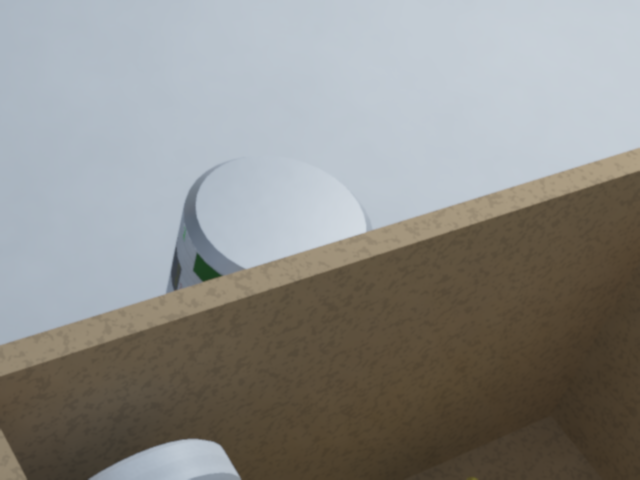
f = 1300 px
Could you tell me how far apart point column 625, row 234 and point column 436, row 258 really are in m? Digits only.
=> 0.105
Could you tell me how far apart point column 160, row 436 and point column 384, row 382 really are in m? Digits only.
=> 0.097
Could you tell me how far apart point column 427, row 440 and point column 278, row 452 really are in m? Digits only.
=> 0.091
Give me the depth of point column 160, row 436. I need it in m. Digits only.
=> 0.413
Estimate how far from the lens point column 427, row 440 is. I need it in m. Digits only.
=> 0.538
